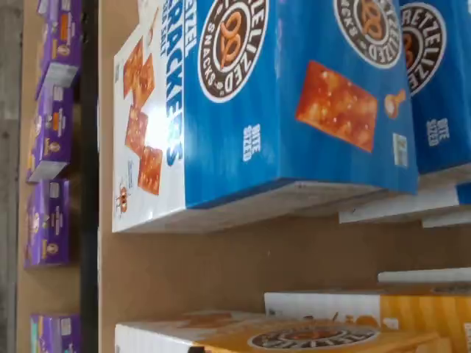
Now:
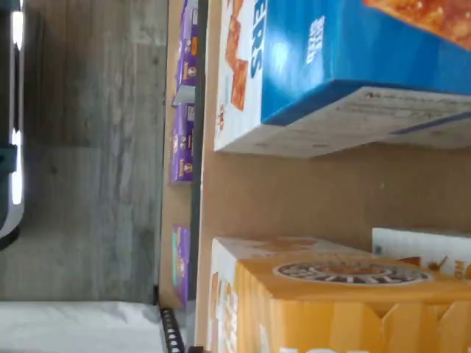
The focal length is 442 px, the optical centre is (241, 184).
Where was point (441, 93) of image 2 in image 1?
[354, 184]
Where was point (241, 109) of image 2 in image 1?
[154, 193]
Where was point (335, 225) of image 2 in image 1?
[232, 295]
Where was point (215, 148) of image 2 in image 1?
[113, 230]
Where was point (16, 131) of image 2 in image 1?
out of view
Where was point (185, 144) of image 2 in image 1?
[48, 223]
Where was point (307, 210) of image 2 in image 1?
[207, 283]
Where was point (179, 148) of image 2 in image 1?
[42, 228]
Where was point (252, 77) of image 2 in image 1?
[169, 165]
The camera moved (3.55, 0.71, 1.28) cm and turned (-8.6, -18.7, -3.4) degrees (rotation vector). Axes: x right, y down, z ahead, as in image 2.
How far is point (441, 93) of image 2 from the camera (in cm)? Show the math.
In image 1: (354, 184)
Lens distortion: small
With the camera's turn undone = (354, 184) rotated by (8.6, 18.7, 3.4) degrees = (533, 124)
Parallax in x = 533 - 441 = 92 px
Pixels from centre = 533 - 241 = 292 px
Depth = (focal length * move right - pixels from centre * move ahead) / parallax = (442 * 3.55 - 292 * 1.28) / 92 = (1569.1 - 373.76) / 92 = 1195.34 / 92 = 13.0 cm
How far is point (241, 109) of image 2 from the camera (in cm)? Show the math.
In image 1: (154, 193)
Lens distortion: small
With the camera's turn undone = (154, 193) rotated by (8.6, 18.7, 3.4) degrees = (301, 125)
Parallax in x = 301 - 241 = 60 px
Pixels from centre = 301 - 241 = 60 px
Depth = (focal length * move right - pixels from centre * move ahead) / parallax = (442 * 3.55 - 60 * 1.28) / 60 = (1569.1 - 76.8) / 60 = 1492.3 / 60 = 24.9 cm
